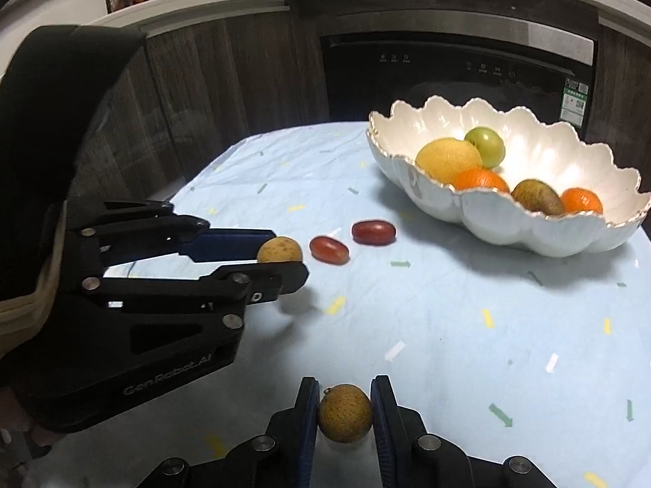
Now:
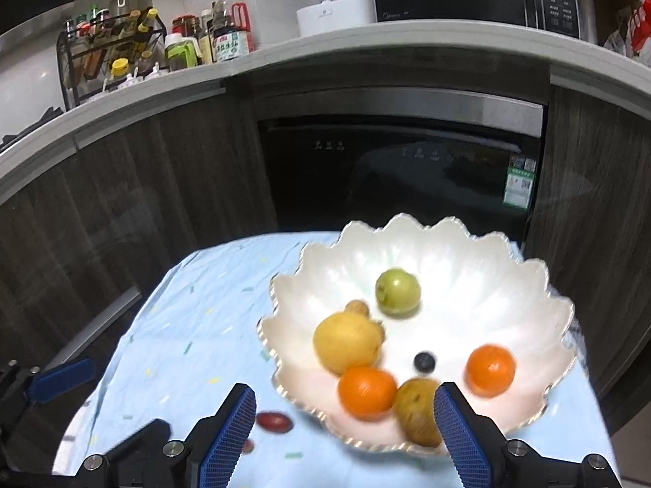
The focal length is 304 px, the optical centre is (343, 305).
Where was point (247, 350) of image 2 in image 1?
[333, 187]
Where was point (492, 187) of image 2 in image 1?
[550, 103]
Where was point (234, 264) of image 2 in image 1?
[306, 137]
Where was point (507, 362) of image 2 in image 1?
[596, 200]
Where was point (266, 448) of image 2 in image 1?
[366, 258]
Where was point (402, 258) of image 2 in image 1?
hidden
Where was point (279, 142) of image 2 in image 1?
[342, 55]
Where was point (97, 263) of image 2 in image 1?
[148, 148]
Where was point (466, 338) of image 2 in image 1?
hidden
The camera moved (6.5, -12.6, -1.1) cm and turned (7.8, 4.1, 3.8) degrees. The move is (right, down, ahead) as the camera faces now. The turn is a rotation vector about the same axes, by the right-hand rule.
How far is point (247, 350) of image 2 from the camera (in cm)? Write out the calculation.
Match in image 1: (333, 187)
Lens distortion: too large to triangulate
Depth ≈ 31.3 cm
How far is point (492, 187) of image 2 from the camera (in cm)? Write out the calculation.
Match in image 1: (550, 103)
Lens distortion: too large to triangulate
Depth ≈ 42.2 cm
